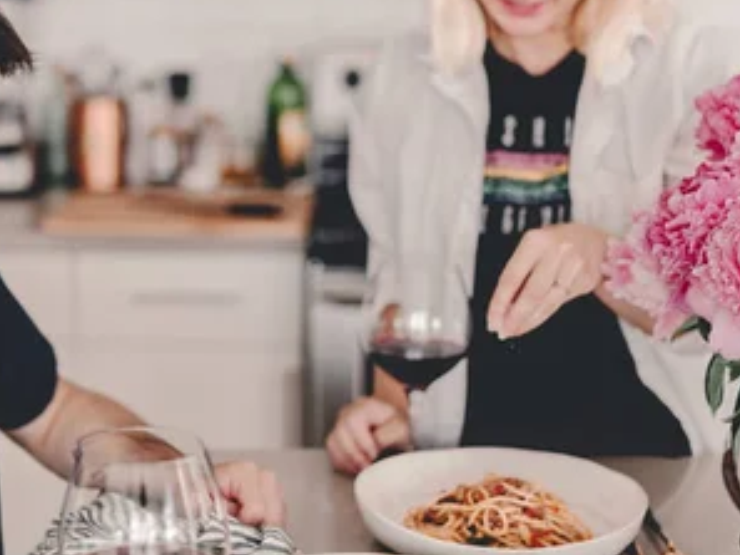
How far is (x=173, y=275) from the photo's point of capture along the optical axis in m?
3.22

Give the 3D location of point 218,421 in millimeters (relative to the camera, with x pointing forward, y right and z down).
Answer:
(3273, -319, 303)

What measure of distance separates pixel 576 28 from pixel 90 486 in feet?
4.44

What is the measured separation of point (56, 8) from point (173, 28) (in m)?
0.29

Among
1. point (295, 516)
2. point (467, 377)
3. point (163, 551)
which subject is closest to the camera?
point (163, 551)

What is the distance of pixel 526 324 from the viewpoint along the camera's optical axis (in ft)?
5.47

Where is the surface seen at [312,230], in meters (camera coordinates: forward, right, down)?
(3.28, -0.12, -0.10)

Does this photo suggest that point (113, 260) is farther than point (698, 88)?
Yes

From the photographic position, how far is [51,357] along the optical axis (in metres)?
1.82

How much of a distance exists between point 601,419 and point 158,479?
112 centimetres

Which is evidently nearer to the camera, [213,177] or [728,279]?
[728,279]

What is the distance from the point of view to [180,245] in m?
3.20

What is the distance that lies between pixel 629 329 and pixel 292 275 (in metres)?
1.17

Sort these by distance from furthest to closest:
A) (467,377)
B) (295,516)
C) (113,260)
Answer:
(113,260), (467,377), (295,516)

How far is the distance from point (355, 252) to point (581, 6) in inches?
40.5

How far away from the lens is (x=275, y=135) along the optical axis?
363 cm

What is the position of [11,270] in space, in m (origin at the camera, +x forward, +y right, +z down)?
(3.22, -0.74, -0.02)

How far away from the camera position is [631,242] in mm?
1267

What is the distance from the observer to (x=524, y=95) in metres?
2.28

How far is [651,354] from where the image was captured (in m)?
2.16

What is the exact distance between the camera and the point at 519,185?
2.26 m

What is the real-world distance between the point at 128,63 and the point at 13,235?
28.0 inches
